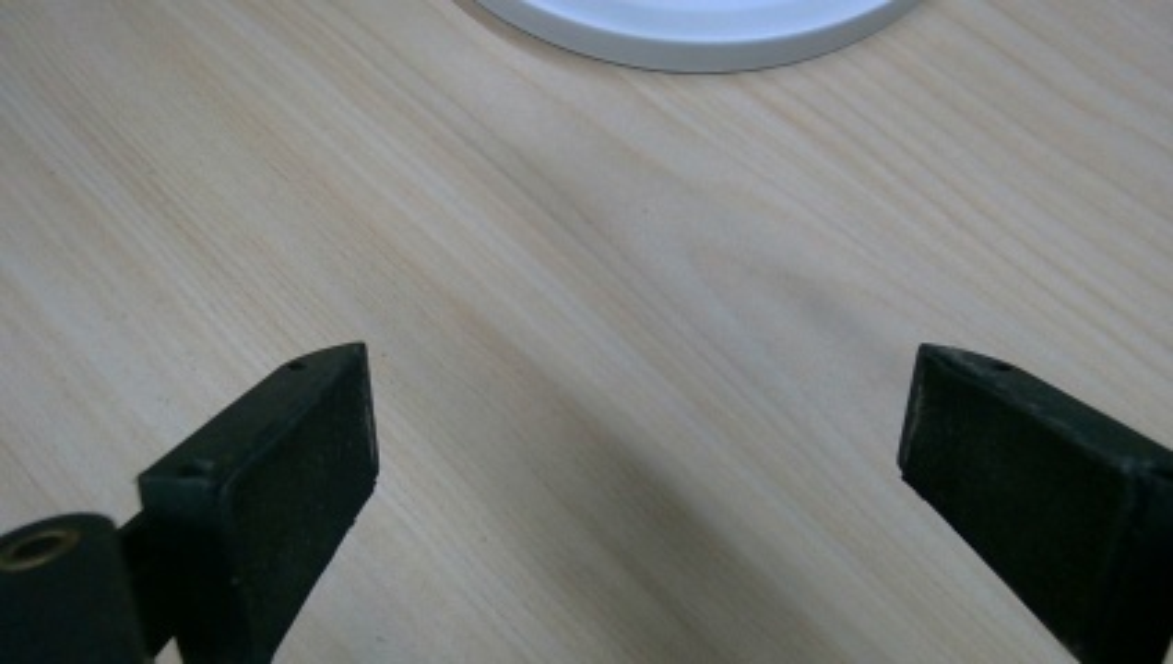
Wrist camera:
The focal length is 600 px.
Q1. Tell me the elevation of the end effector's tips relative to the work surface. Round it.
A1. 2 in

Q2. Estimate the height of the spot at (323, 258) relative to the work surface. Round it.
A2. 0 in

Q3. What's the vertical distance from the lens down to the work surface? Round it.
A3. 6 in

